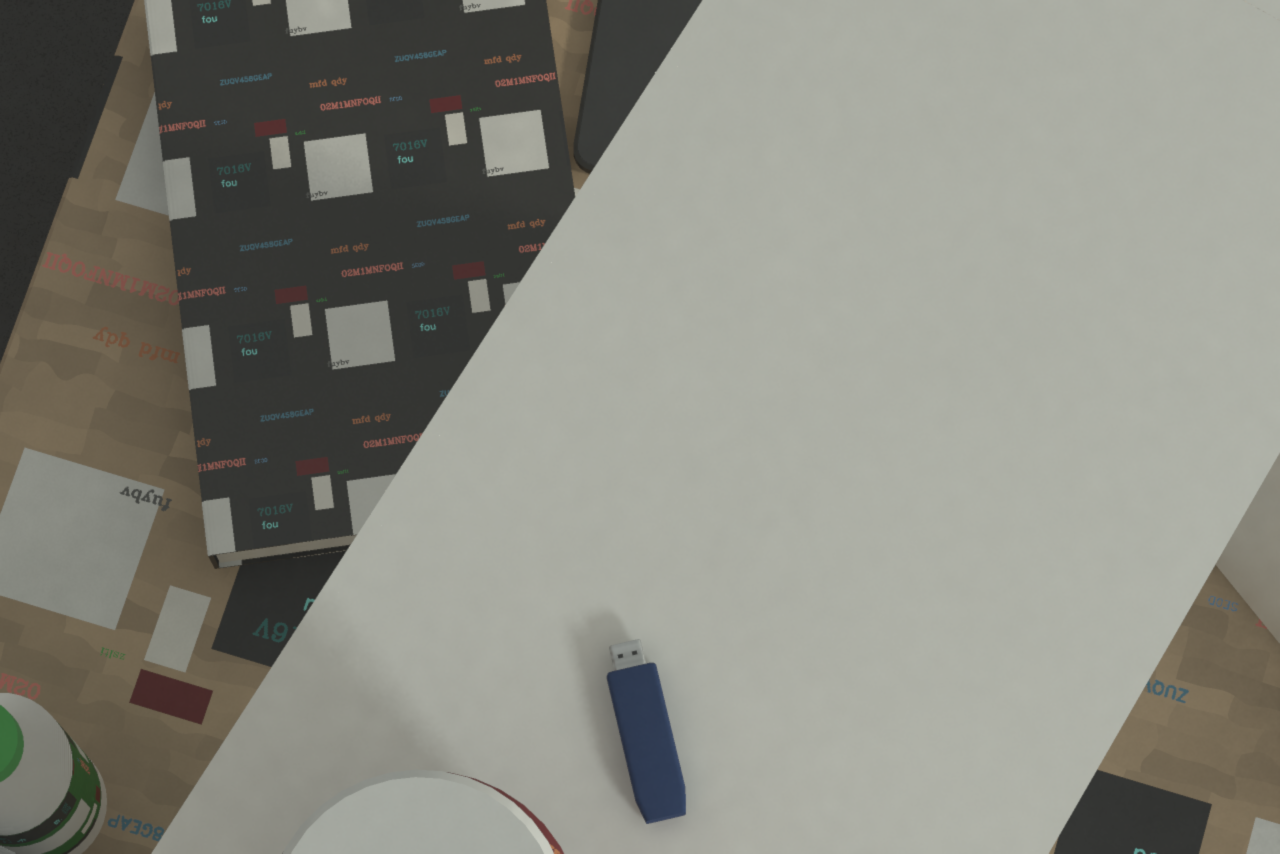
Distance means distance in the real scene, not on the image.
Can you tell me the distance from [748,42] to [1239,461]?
170mm

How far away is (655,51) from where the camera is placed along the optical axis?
142.7 cm

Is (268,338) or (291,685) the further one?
(268,338)

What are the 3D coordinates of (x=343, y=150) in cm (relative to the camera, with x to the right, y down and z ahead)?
(-12.0, -11.2, 139.8)

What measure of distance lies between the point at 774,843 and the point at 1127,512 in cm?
12.5

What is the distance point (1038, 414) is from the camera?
88.9 cm

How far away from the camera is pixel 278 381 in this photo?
1.373m

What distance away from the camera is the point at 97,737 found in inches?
53.50

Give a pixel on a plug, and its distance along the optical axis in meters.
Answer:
(646, 734), 0.860 meters

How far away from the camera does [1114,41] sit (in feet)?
3.007

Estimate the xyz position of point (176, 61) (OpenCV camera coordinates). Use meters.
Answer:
(-0.190, -0.150, 1.409)

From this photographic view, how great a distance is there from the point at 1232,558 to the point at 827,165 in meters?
0.495

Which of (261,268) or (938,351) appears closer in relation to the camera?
(938,351)

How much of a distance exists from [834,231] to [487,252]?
19.61 inches

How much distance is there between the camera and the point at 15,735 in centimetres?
121.3

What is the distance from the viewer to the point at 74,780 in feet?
4.182

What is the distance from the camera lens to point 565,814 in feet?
2.827
